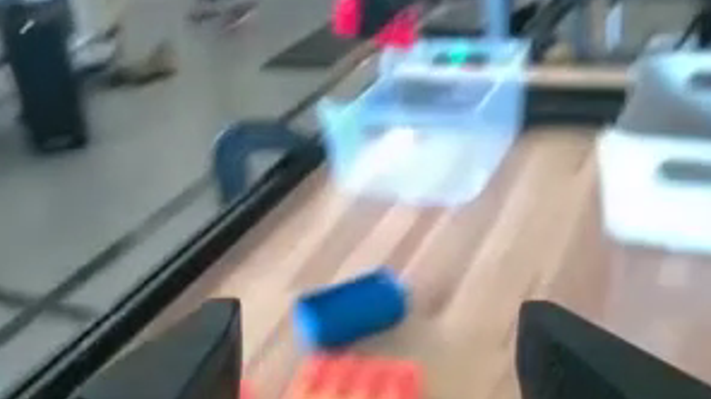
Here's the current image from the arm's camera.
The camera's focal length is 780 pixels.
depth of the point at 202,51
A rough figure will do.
Estimated at 4720 mm.
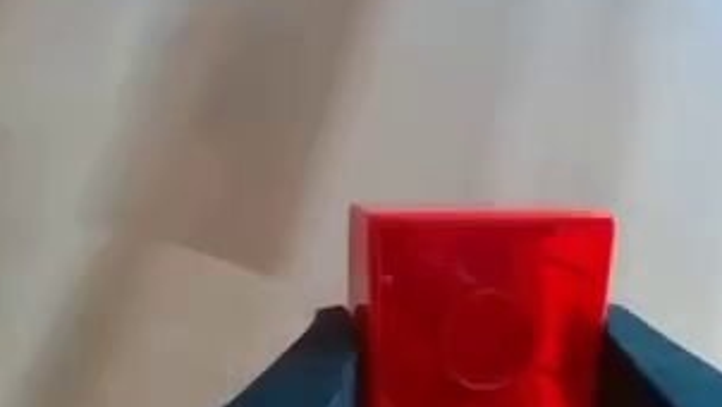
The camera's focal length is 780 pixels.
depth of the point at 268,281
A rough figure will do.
Estimated at 176 mm.
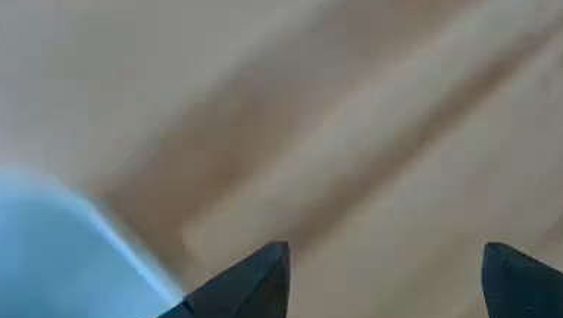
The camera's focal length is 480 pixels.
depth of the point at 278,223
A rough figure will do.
Estimated at 215 mm.
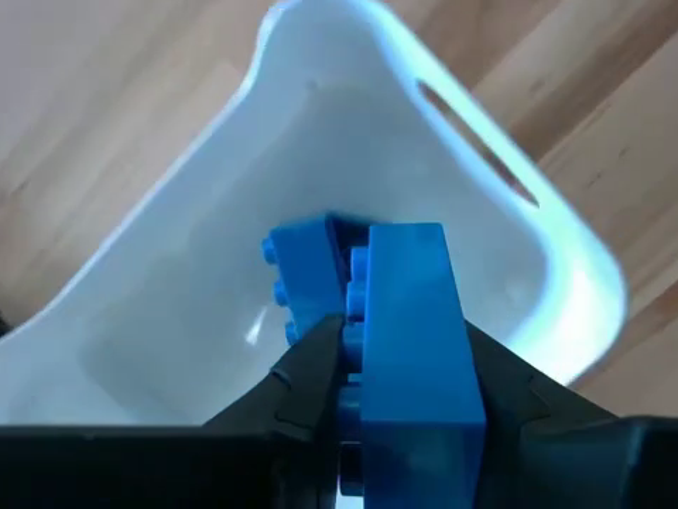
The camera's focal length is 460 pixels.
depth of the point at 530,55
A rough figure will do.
Estimated at 196 mm.
